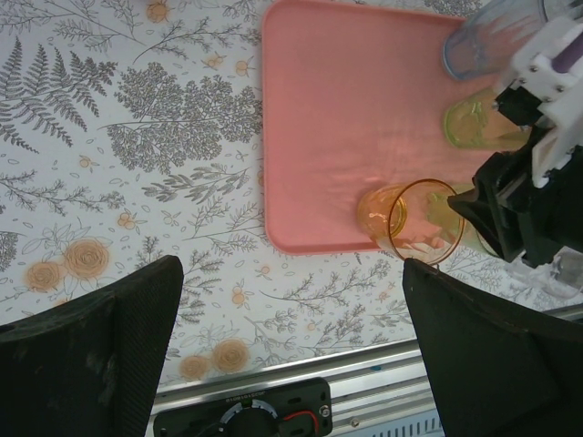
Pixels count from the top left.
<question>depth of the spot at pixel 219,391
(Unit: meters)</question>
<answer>0.397 m.</answer>
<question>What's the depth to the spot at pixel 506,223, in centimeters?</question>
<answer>24.6 cm.</answer>
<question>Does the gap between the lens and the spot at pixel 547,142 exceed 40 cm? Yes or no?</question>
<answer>No.</answer>
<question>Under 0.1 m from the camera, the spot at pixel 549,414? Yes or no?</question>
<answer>Yes.</answer>
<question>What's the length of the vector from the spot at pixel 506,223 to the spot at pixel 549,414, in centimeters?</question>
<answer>21.1 cm.</answer>
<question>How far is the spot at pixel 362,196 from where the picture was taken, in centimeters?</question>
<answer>41.3 cm.</answer>
